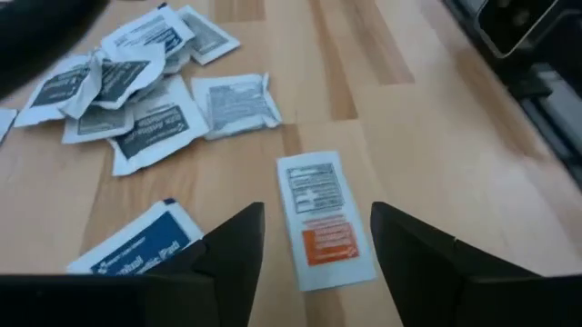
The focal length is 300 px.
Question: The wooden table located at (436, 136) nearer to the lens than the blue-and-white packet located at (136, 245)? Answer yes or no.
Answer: no

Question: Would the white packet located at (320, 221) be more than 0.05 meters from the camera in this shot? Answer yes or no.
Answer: yes

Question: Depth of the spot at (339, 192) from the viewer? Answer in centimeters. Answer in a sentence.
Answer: From the lens, the spot at (339, 192) is about 13.7 centimeters away.

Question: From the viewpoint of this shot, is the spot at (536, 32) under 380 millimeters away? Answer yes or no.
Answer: yes

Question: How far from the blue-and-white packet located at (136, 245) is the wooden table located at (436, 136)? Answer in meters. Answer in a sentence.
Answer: In the real scene, the wooden table located at (436, 136) and the blue-and-white packet located at (136, 245) are separated by 0.154 meters, point to point.

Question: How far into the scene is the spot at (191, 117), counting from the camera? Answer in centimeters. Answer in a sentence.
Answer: The spot at (191, 117) sits 15.5 centimeters from the camera.

